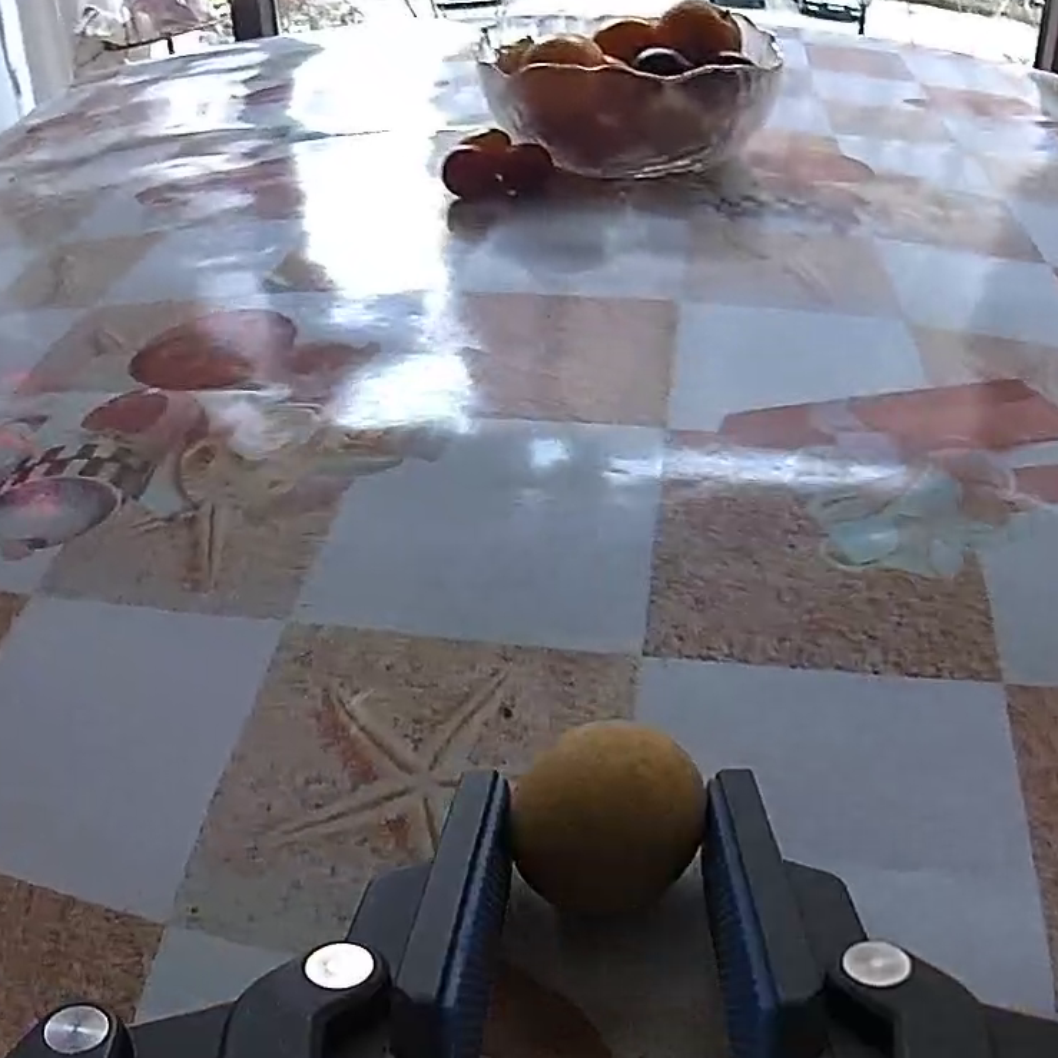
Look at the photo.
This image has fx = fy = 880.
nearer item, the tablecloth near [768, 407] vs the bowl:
tablecloth
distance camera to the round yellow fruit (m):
0.106
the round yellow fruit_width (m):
0.027
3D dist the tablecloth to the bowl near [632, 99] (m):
0.158
